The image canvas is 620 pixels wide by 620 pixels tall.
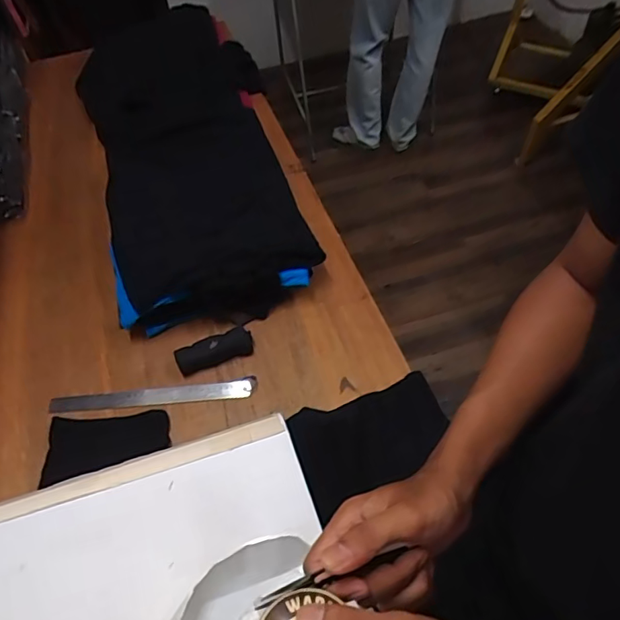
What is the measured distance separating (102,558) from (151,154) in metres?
0.876

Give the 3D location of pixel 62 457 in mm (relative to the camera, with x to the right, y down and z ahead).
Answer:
(-379, 226, 765)

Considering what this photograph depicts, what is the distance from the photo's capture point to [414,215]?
219.1cm

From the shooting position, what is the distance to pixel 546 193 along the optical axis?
7.213 ft

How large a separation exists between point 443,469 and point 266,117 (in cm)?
103.2

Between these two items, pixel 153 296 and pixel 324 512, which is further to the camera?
pixel 153 296

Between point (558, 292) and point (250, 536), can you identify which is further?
point (250, 536)

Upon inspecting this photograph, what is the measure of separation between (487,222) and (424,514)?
2014 millimetres

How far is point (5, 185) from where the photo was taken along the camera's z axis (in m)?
1.019

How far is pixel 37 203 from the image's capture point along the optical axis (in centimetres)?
110.1

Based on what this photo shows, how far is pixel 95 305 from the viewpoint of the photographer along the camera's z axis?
0.934 m

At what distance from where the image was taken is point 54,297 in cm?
96.5

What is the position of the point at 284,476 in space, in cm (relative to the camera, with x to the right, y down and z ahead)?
(-2.9, 18.8, 56.4)

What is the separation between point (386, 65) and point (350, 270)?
1.980 metres

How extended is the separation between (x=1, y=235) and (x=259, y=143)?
23.59 inches

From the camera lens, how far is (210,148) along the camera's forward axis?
1.166 m

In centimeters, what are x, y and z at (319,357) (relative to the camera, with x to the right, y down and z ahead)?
(1.5, 8.1, 85.4)

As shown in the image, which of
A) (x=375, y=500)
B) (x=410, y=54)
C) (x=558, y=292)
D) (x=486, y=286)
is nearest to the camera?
(x=375, y=500)

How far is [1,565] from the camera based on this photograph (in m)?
0.510

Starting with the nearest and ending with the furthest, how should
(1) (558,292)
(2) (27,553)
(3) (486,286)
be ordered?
(1) (558,292)
(2) (27,553)
(3) (486,286)

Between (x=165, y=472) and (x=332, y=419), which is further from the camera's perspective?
(x=332, y=419)

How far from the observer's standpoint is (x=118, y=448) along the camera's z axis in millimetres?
770

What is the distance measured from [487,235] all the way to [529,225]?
178 millimetres
